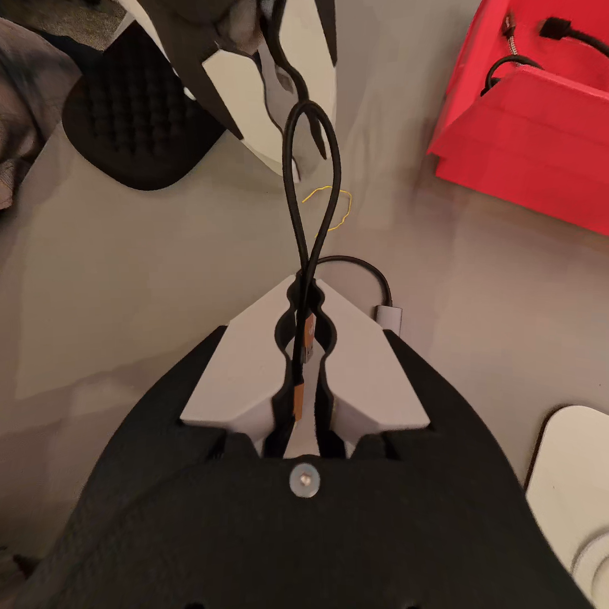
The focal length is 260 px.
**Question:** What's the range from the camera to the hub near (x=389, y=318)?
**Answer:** It's roughly 20.7 cm from the lens.

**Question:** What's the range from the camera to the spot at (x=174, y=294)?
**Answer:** It's roughly 21.9 cm from the lens.

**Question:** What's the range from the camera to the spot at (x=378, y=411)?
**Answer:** It's roughly 6.6 cm from the lens.

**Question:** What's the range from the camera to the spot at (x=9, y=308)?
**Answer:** It's roughly 21.8 cm from the lens.

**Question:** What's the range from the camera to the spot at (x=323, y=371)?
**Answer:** It's roughly 7.7 cm from the lens.

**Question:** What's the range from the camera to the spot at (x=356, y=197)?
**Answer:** It's roughly 23.1 cm from the lens.

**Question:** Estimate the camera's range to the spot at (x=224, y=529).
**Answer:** The spot at (x=224, y=529) sits about 4.3 cm away.

